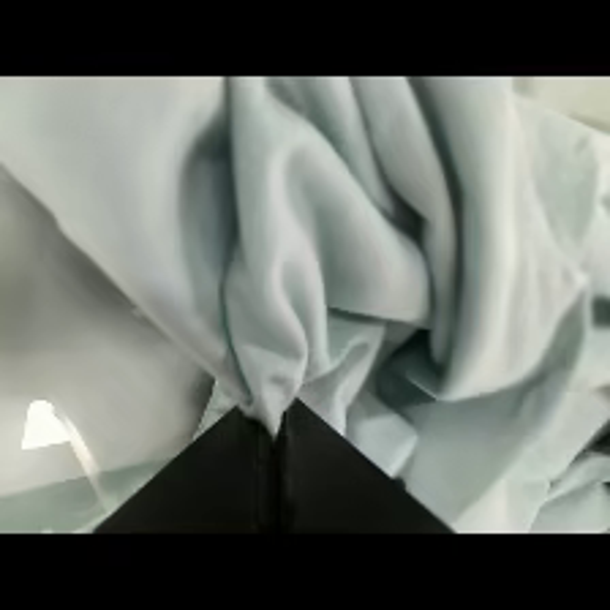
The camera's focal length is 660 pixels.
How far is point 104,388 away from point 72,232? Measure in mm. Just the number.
48

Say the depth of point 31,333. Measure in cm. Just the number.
14.9

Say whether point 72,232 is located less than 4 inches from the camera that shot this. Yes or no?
no

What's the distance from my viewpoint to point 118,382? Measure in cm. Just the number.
17.0

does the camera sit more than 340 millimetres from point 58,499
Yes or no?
no

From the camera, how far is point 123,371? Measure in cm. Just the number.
17.0

